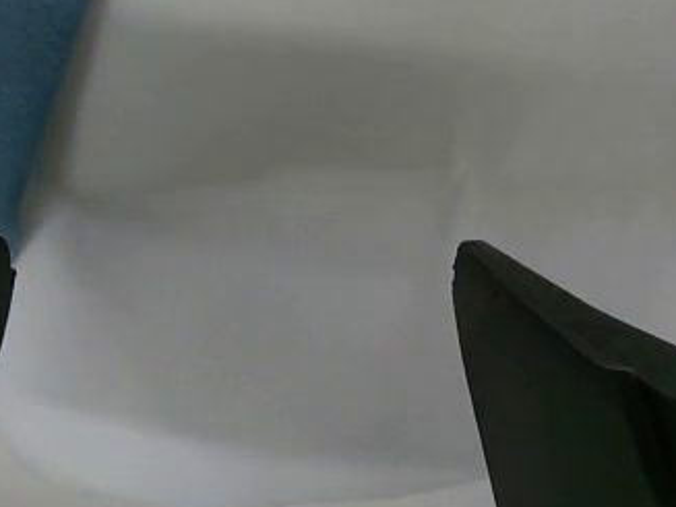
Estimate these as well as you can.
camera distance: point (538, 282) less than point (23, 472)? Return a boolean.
true

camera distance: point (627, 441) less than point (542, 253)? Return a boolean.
true

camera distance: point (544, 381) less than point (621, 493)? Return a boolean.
false

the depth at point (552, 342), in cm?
approx. 10.4 centimeters

